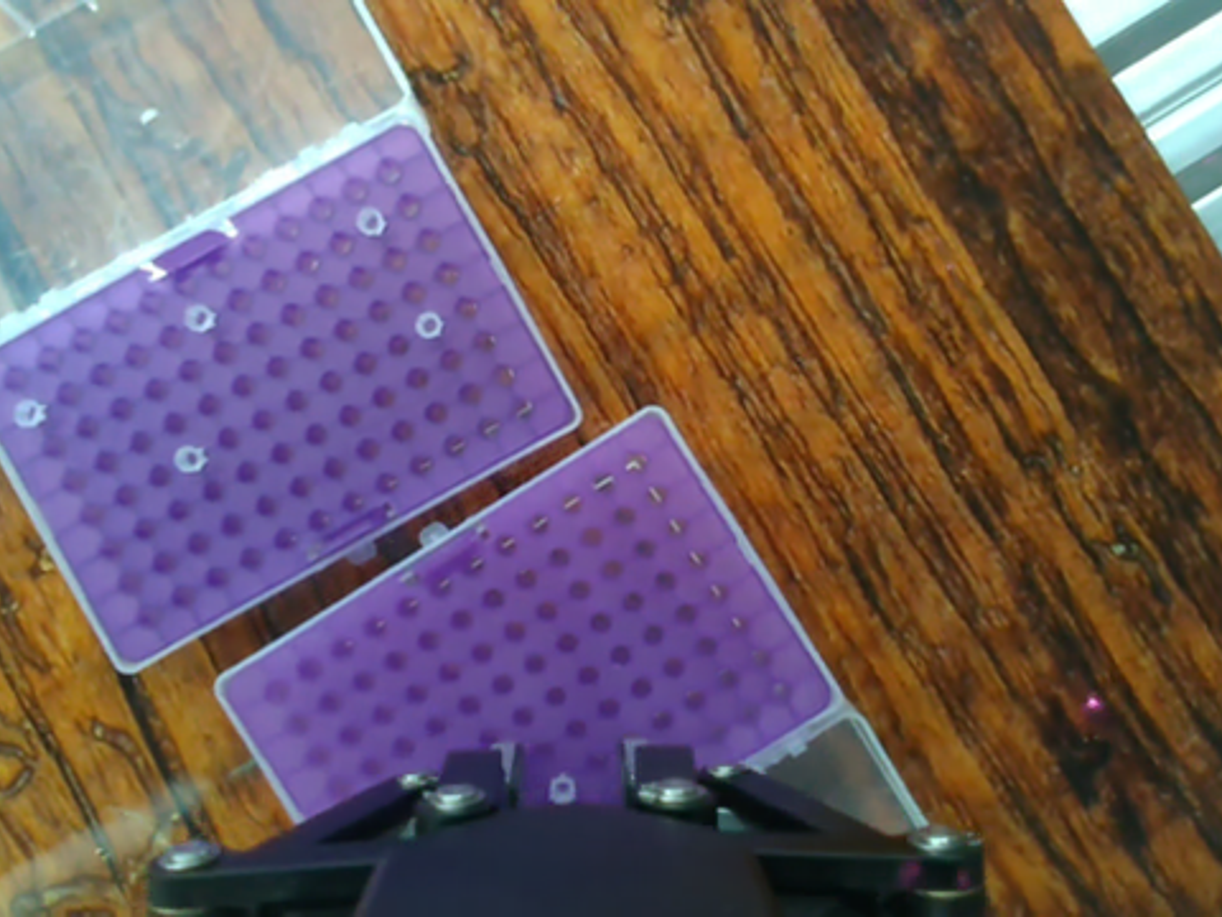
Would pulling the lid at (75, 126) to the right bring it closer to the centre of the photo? yes
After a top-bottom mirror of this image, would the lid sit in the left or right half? left
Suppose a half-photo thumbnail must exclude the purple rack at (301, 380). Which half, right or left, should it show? right
